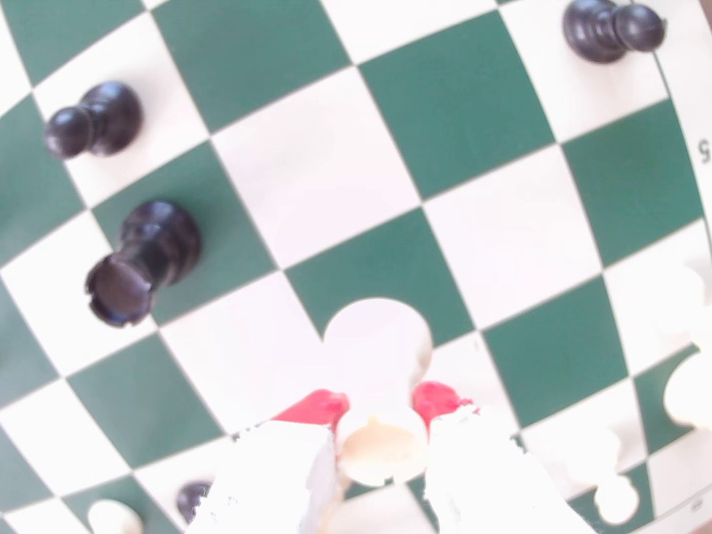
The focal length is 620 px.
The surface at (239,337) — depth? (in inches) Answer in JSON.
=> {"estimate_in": 6.0}
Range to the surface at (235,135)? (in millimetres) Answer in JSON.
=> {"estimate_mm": 137}
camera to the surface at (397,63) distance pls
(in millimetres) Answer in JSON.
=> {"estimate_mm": 133}
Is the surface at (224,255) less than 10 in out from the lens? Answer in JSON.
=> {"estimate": true}
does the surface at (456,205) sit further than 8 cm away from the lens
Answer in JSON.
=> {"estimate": true}
